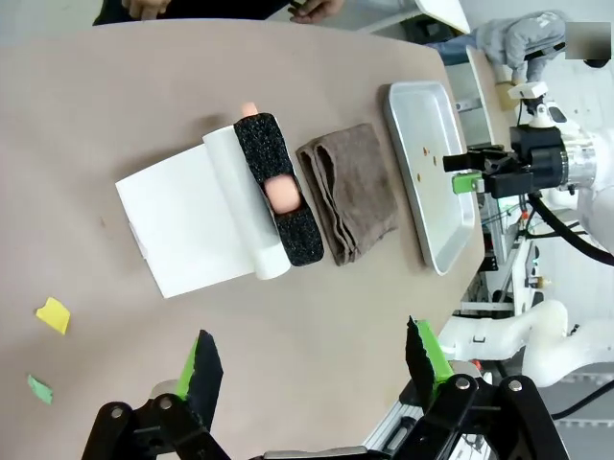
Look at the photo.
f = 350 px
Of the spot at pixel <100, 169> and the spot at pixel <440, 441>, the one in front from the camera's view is the spot at pixel <440, 441>.
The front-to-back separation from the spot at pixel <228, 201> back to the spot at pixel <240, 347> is 94 mm.
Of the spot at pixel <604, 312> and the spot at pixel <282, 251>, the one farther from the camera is the spot at pixel <604, 312>.
